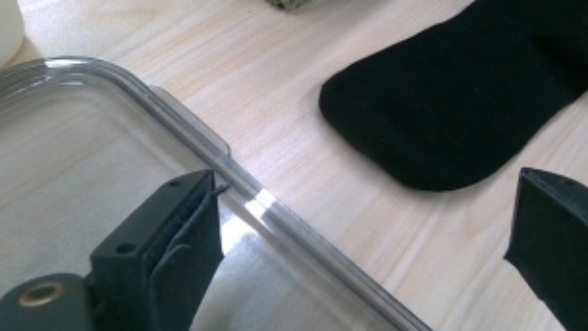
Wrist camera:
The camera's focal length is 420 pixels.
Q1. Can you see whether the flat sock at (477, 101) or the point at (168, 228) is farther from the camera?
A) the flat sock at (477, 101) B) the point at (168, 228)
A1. A)

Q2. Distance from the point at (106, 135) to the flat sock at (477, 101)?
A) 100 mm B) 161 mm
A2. B)

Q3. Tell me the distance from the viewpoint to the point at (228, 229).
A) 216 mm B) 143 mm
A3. B)

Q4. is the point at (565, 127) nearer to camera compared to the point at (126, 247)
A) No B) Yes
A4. A)

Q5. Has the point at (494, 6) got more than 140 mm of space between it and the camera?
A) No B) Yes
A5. B)

